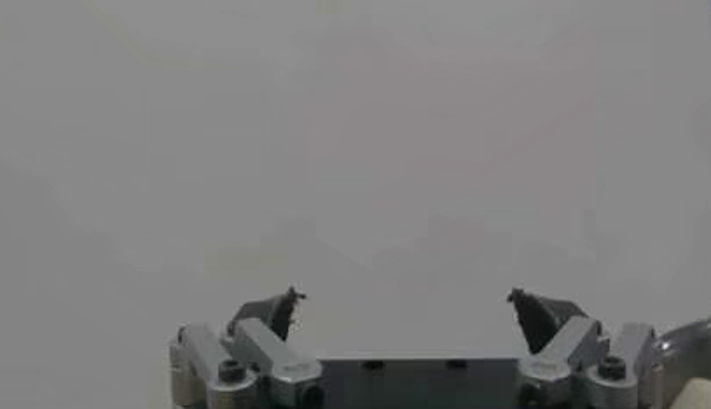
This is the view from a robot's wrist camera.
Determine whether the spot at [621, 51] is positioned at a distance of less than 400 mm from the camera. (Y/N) N
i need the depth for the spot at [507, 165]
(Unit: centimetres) approx. 67.9 cm
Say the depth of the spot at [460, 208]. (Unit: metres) approx. 0.668 m
